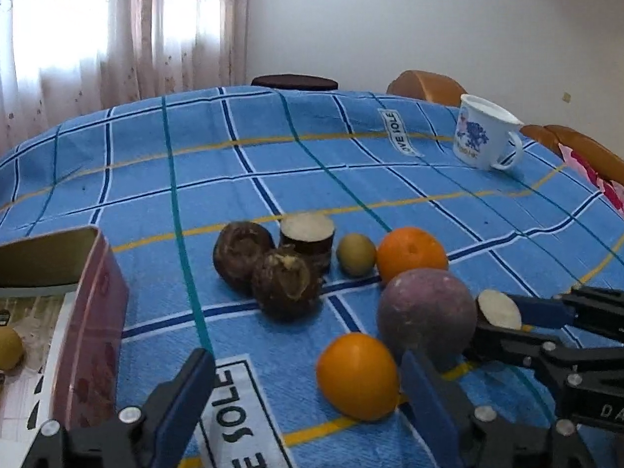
- Width of the yellowish fruit at 356,253 greater than 4.7 centimeters?
- No.
- Compare the yellowish fruit at 356,253 with the dark stool: which one is closer to the camera?
- The yellowish fruit is nearer.
- Not the pixel distance, the real one: how far is the dark stool at 304,83 from the yellowish fruit at 356,253? No need to be exact.
- 199 centimeters
